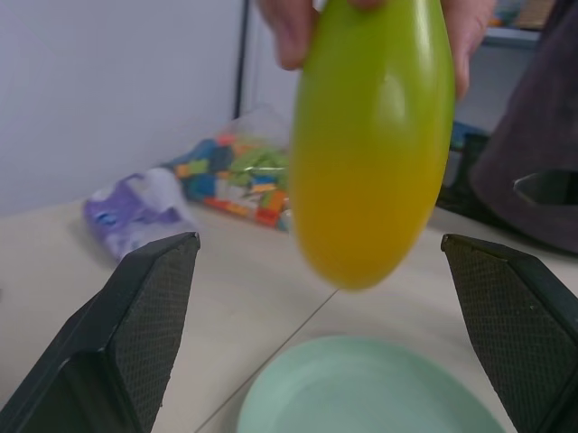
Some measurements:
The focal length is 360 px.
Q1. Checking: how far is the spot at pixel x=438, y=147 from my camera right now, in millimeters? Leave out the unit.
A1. 99

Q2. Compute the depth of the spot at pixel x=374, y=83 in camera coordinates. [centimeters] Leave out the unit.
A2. 9

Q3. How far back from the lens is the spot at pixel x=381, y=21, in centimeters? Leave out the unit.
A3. 9

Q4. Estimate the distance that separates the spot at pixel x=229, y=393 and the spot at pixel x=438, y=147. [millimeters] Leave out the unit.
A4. 249

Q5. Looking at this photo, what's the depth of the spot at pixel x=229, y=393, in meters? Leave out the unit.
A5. 0.27

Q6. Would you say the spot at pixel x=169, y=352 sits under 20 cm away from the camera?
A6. yes

